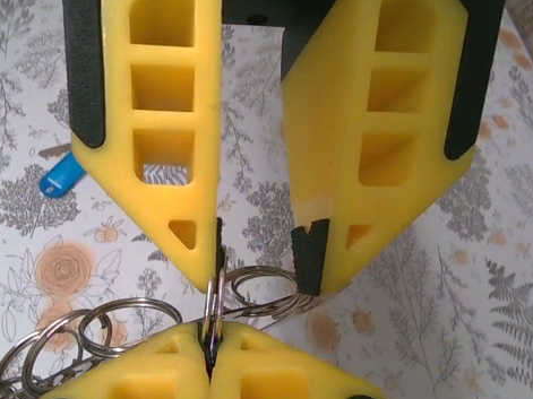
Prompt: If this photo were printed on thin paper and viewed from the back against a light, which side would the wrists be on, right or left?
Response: right

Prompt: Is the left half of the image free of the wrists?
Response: no

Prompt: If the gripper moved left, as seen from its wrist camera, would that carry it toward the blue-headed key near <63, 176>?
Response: yes

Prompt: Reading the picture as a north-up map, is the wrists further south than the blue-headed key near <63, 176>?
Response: yes

